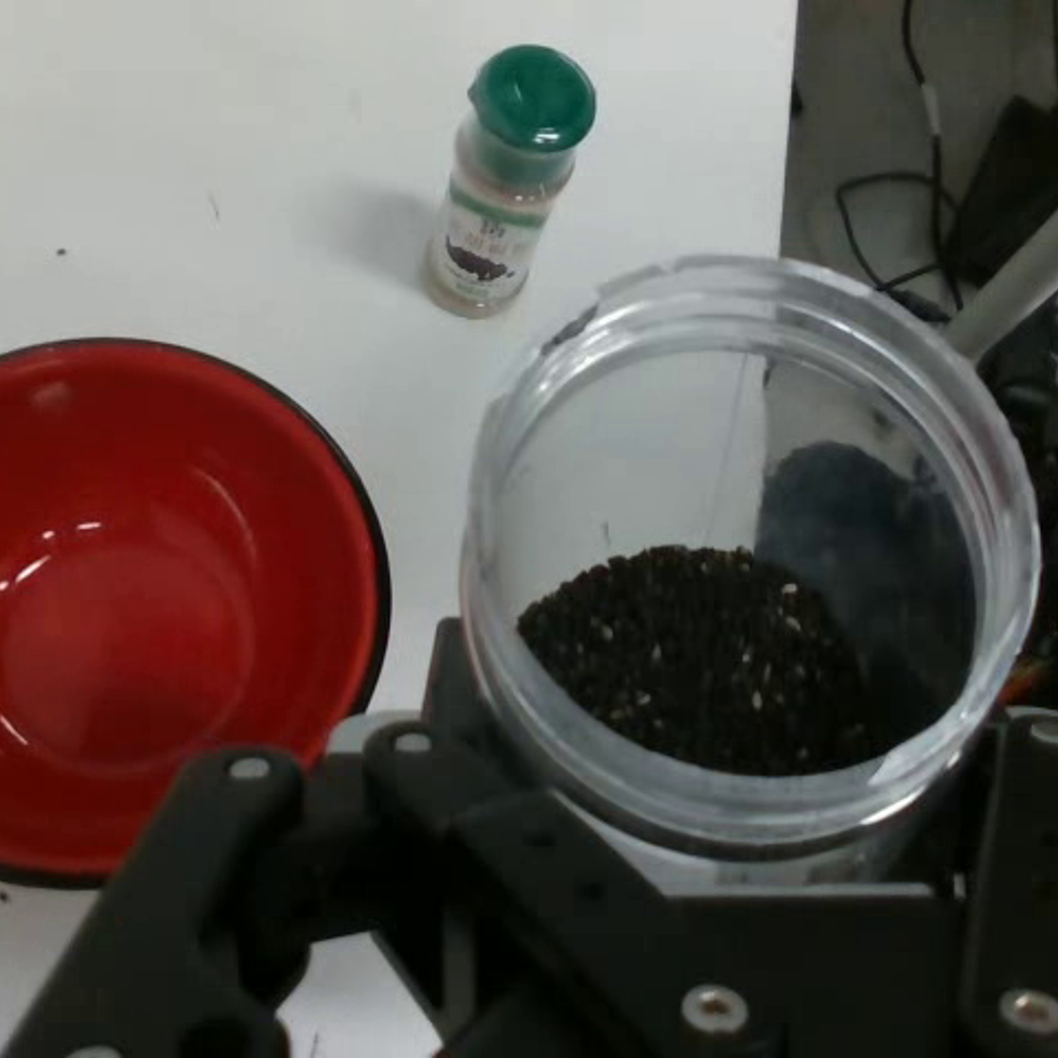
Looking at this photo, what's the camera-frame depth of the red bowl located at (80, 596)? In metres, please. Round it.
The red bowl located at (80, 596) sits about 0.42m away.
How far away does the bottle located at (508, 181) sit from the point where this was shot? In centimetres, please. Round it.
Somewhere near 41cm.
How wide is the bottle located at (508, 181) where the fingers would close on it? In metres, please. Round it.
Just about 0.03m.
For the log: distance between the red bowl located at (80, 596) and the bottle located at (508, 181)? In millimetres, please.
Estimated: 184mm.
